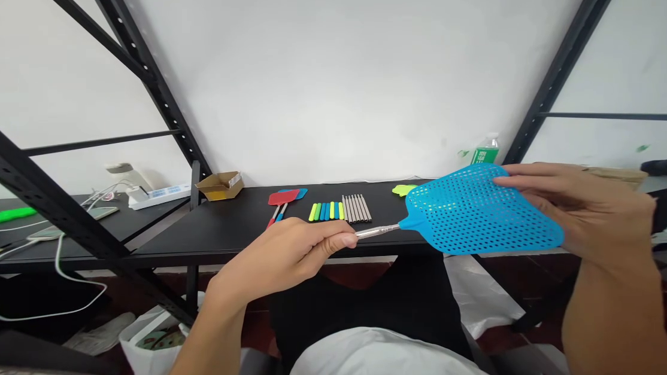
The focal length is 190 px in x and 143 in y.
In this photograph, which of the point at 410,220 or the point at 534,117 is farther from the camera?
the point at 534,117

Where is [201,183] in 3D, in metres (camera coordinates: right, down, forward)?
(-0.442, -0.016, 0.656)

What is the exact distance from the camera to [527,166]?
0.567ft

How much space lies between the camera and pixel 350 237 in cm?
18.5

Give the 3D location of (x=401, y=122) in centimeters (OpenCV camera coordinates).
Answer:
(23.1, -29.0, 62.8)

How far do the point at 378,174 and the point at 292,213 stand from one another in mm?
374

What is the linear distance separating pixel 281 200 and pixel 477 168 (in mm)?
551

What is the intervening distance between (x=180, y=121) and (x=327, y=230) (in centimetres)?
72.8

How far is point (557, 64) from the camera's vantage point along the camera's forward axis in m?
0.491

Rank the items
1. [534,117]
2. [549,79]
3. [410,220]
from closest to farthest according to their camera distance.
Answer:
[410,220]
[549,79]
[534,117]

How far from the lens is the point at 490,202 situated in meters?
0.170

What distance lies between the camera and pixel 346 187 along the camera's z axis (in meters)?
0.704

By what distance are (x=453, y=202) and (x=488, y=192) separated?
3.3 centimetres

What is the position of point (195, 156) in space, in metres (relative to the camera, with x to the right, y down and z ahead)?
(-0.491, -0.149, 0.695)

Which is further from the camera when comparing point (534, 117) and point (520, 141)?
point (520, 141)

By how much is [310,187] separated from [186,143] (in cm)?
46.7

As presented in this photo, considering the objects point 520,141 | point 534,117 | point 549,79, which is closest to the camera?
point 549,79

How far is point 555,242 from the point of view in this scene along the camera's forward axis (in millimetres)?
146

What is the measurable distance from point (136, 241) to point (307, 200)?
43.7 cm

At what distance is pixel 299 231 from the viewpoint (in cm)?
17.3

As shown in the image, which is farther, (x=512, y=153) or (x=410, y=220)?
(x=512, y=153)

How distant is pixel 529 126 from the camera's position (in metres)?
0.615

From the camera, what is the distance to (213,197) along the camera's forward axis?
2.164 feet
